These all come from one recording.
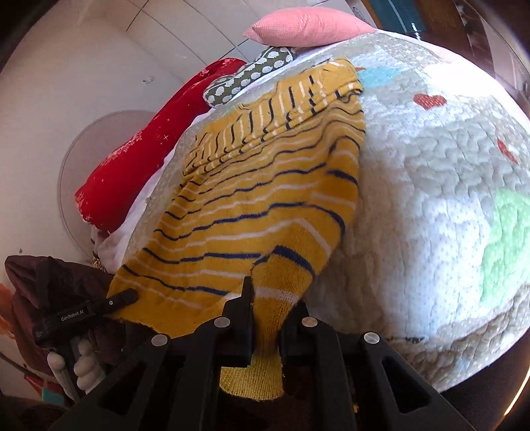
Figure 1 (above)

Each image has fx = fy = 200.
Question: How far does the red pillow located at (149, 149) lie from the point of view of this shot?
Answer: 30.1 inches.

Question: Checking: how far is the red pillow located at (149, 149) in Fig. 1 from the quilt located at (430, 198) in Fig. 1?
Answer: 38.0 inches.

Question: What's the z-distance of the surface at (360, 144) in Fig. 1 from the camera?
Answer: 6.8 inches.

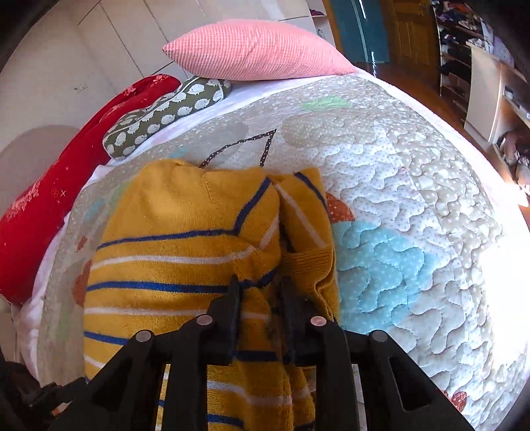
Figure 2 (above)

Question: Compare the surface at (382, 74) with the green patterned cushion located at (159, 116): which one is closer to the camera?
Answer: The green patterned cushion located at (159, 116).

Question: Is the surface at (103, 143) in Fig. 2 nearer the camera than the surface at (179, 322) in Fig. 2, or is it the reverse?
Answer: The surface at (179, 322) in Fig. 2.

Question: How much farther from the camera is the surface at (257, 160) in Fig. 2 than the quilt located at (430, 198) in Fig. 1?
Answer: 4.9 inches.

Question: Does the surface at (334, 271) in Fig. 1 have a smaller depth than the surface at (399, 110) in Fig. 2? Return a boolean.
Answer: True

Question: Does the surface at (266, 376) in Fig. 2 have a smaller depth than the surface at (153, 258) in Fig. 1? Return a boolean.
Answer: True

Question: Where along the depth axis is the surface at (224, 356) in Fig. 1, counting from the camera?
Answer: 2.6 inches.

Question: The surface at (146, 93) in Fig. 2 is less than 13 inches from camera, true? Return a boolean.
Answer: False

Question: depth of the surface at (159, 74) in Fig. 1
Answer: 66.5 inches.

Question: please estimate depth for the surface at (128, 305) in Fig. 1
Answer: 8.3 inches.

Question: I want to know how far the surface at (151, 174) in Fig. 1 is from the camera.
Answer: 32.4 inches.

